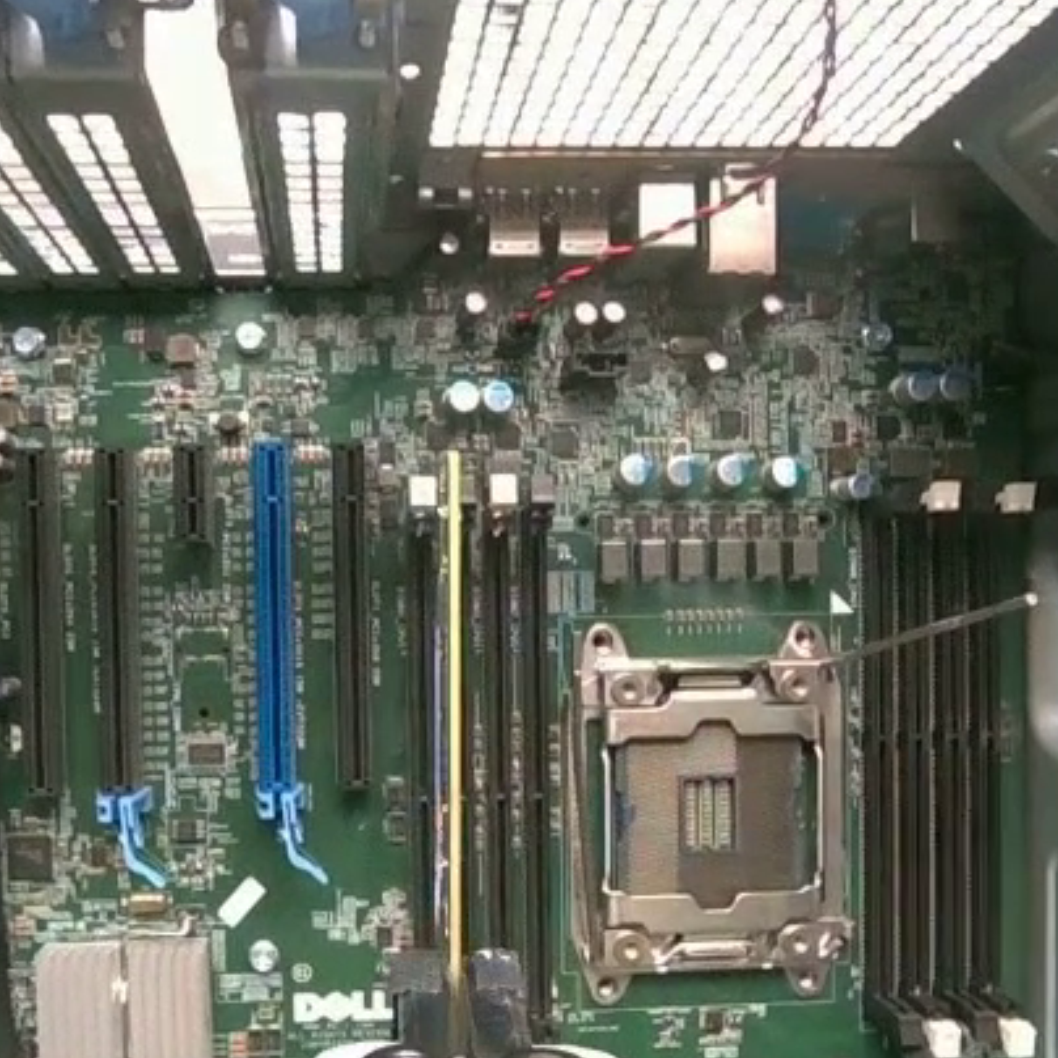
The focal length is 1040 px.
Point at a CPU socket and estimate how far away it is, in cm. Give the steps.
Location: (708, 763)
Edges: (701, 660), (711, 969)
Size in the image = sqrt((711 - 701)**2 + (969 - 660)**2) = 309 px
Real size ~ 8.4 cm
Distance from the camera = focal length * real size / size in the image = 1040 * 8.4 / 309 = 28.3 cm
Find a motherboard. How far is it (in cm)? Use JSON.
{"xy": [480, 718], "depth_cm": 27.6}
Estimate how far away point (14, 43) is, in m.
0.163
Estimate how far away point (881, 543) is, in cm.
27.9
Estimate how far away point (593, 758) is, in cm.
27.8
